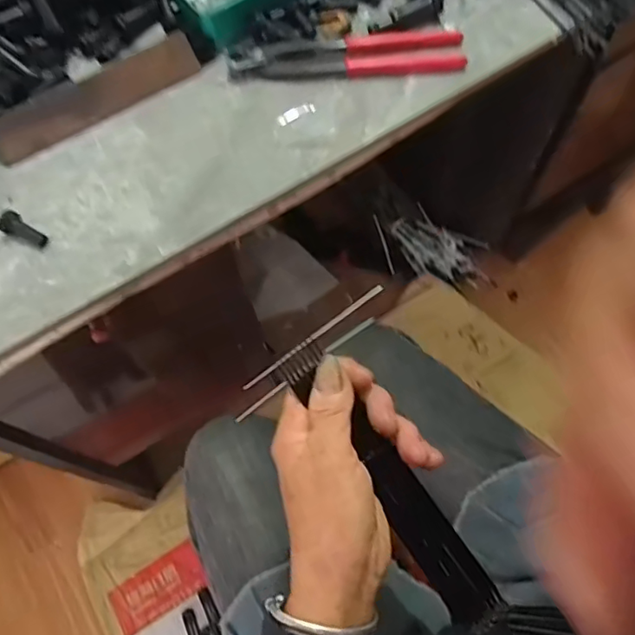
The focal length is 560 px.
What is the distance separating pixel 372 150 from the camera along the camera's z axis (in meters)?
0.476

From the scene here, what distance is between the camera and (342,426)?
0.296 meters

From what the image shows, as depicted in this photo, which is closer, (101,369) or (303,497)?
(303,497)

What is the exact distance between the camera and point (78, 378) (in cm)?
112.7

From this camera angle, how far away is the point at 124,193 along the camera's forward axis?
0.443m

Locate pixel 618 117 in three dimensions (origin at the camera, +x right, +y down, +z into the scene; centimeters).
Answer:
(62.7, -41.7, 118.2)

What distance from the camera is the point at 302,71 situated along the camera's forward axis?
0.479 meters

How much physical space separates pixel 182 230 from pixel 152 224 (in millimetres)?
25

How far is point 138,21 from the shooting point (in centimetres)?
50.9

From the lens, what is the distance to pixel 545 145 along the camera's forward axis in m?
0.842

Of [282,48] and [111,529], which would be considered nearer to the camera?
[282,48]

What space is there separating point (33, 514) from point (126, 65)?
97.1 cm

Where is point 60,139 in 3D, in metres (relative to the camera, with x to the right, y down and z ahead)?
(-0.213, -0.147, 0.460)

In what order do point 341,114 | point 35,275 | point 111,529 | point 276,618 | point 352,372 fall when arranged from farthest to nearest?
point 111,529 > point 341,114 > point 35,275 > point 352,372 > point 276,618

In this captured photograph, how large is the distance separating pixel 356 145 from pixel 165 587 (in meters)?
0.951

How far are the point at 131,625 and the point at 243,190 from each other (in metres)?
0.922

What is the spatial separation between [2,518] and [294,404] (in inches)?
41.68

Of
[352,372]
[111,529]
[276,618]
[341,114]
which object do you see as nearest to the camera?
[276,618]

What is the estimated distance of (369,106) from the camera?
46.5 cm

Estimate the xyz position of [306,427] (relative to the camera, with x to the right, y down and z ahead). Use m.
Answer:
(-0.006, 0.061, 0.309)

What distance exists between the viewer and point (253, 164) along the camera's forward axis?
1.470 feet

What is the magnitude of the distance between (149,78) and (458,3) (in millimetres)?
283
